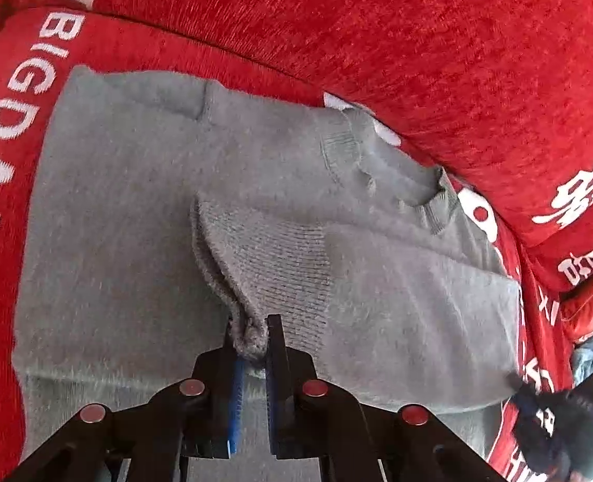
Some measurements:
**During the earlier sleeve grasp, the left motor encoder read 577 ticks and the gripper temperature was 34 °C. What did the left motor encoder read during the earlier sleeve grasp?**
577 ticks

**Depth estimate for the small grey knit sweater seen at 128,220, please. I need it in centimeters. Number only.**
12.9

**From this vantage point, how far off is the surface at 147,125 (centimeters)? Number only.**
14.7

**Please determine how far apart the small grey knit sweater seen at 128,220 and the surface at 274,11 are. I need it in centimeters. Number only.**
15.0

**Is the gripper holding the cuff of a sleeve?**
Yes, it's pinching the cuff

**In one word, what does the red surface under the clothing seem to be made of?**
Fabric

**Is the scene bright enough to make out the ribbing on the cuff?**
Bright enough, ribbing is visible

